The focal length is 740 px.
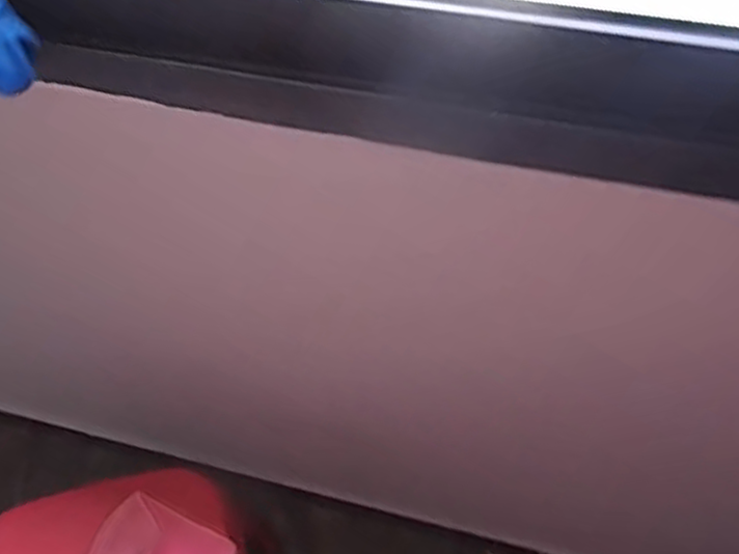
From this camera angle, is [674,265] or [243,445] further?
[243,445]

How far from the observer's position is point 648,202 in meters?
1.584

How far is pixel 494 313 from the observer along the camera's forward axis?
1.668m

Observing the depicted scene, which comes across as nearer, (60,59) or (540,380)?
(60,59)

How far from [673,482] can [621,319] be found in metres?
0.351

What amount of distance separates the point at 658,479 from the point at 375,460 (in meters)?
0.598

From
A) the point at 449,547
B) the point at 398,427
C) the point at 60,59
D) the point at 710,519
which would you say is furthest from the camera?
the point at 398,427

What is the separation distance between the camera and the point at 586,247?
5.245 feet

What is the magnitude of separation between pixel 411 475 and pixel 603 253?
660 mm

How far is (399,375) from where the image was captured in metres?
1.666

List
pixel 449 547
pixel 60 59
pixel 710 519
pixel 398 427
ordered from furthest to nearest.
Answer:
pixel 398 427, pixel 710 519, pixel 449 547, pixel 60 59

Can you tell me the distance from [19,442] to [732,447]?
136.7cm

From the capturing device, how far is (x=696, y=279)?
1.584 metres

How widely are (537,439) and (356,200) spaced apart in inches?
26.16

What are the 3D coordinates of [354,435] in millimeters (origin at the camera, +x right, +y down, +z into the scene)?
(-37, 375, 1730)

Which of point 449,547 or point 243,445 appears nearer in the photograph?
point 449,547

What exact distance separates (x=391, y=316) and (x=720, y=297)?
662mm

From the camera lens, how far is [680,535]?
4.958 ft

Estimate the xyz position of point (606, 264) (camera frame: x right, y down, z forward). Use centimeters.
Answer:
(48.4, -2.1, 159.7)

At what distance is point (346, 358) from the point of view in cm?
170.9

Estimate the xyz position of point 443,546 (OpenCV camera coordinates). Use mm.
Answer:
(133, 485, 1313)

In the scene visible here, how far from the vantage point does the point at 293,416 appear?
1.753 meters

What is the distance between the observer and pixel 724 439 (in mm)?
1469
